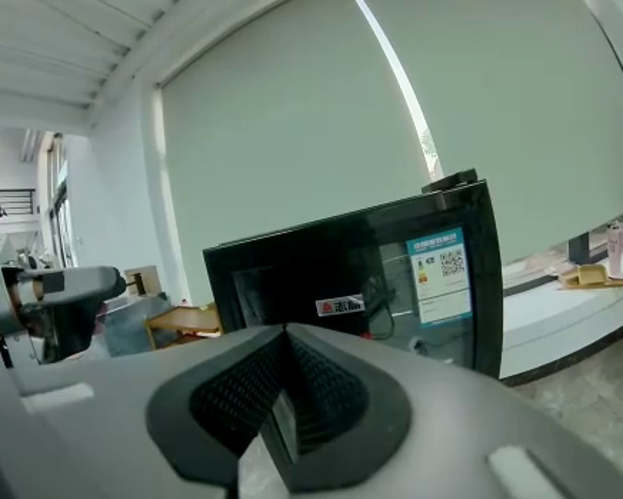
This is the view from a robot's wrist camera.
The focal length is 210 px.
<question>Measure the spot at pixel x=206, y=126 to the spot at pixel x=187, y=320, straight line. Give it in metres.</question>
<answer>1.245 m.</answer>
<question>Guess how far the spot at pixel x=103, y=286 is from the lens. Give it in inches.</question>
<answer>6.1 in.</answer>
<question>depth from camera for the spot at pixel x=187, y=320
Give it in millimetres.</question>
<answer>1025 mm.</answer>
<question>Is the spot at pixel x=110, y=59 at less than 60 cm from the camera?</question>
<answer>No.</answer>
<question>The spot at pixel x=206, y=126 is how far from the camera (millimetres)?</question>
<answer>1220 mm.</answer>
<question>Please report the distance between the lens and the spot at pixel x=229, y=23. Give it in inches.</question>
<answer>37.4 in.</answer>
